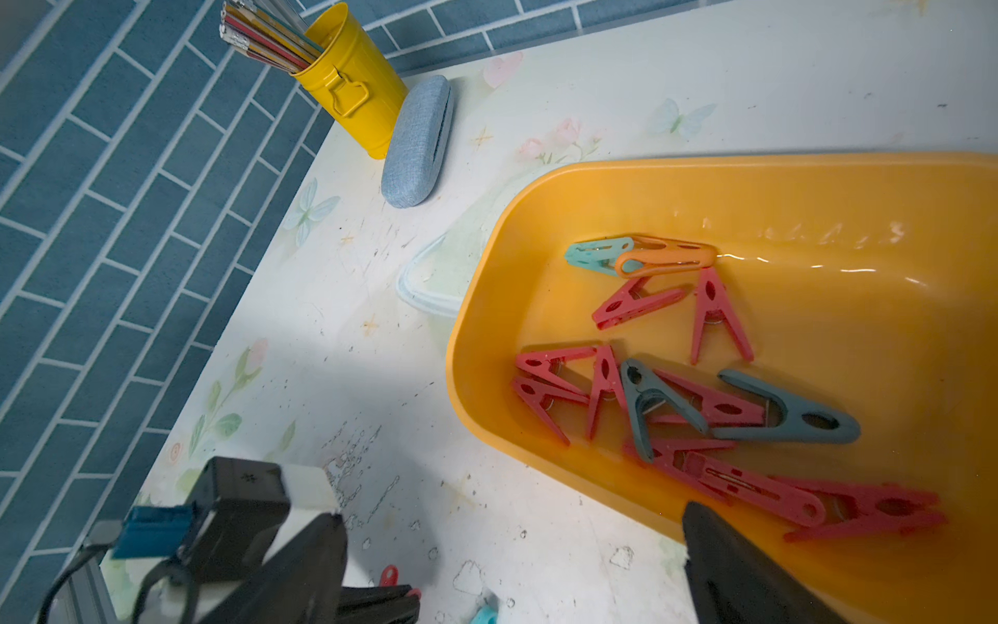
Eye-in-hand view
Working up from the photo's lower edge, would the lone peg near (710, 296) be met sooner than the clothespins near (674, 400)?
no
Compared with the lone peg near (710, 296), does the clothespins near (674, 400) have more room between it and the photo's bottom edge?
no
